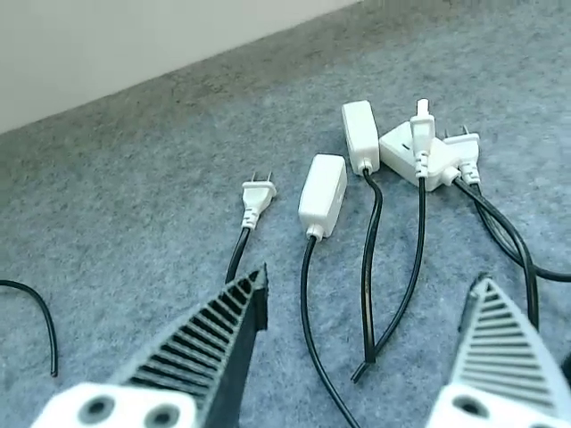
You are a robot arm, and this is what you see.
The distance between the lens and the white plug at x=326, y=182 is 10 inches.
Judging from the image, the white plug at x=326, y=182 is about 2 inches long.
